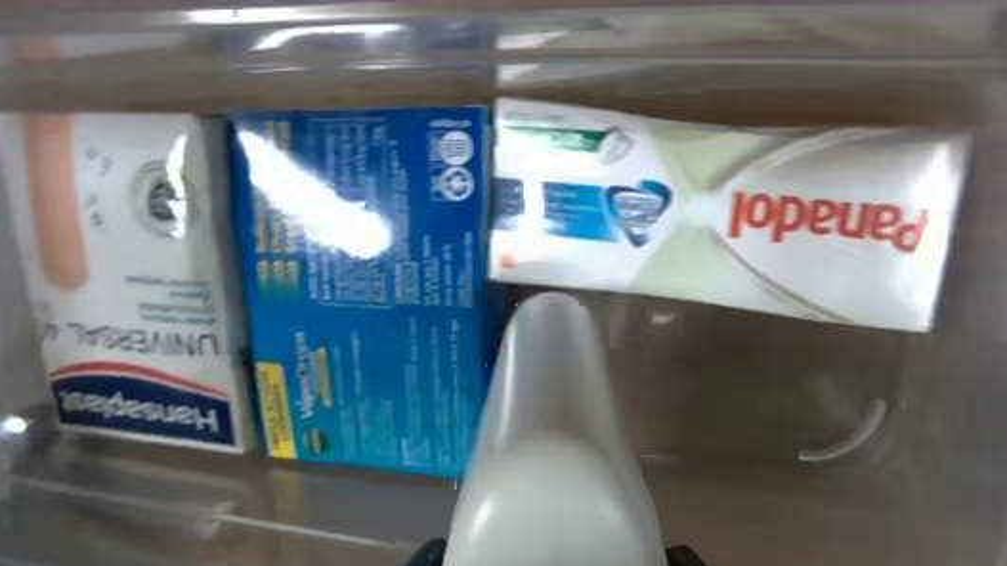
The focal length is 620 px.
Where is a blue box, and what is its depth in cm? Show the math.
Location: (360, 182)
Endpoints: (358, 112), (374, 467)
Apparent span = √((374 − 358)² + (467 − 112)²) = 355 px
Real span ≈ 10.7 cm
Depth = focal length × real span ÷ apparent span = 620 × 10.7 ÷ 355 = 18.7 cm
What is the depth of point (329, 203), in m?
0.178
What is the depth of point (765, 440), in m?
0.206
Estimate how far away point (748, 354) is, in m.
0.201
